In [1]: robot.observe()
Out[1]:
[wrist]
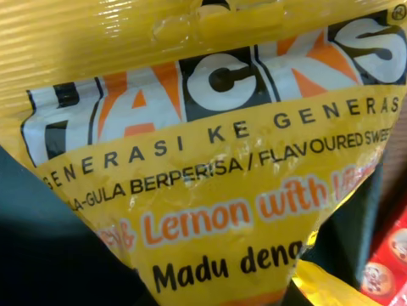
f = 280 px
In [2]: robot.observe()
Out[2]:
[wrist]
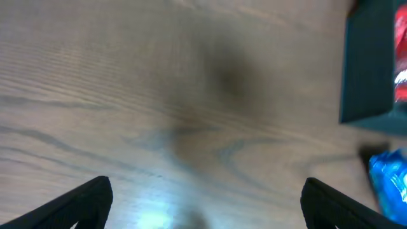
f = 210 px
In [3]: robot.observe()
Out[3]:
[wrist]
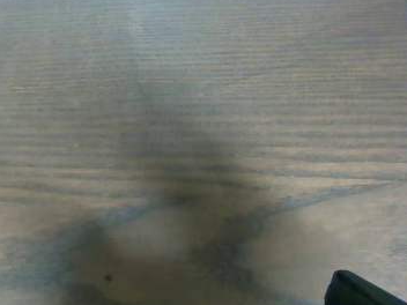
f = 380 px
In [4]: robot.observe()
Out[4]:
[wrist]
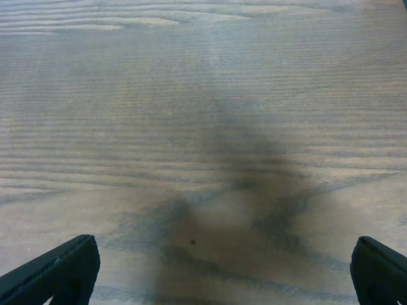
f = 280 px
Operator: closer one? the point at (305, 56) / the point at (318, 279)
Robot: the point at (318, 279)
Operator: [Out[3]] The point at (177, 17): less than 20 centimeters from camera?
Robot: no
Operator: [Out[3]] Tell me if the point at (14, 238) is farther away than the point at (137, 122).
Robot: no
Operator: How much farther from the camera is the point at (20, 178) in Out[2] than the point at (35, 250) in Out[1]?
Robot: 8.1 centimeters
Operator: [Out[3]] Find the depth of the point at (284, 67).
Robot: 25.4 centimeters
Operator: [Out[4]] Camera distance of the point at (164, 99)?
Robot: 25.1 centimeters
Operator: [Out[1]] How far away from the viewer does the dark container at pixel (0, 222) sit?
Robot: 16.6 centimeters
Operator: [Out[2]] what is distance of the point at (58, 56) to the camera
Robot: 28.8 centimeters
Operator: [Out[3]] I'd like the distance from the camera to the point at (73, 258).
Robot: 18.9 centimeters
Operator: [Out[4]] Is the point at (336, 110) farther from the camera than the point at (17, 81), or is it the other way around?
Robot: the point at (17, 81)
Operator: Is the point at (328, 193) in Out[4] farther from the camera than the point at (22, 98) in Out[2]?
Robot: no
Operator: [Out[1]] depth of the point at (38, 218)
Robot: 16.7 centimeters
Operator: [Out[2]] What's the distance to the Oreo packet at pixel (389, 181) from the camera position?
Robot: 25.0 centimeters
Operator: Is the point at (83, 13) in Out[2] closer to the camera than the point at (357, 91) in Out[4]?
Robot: no
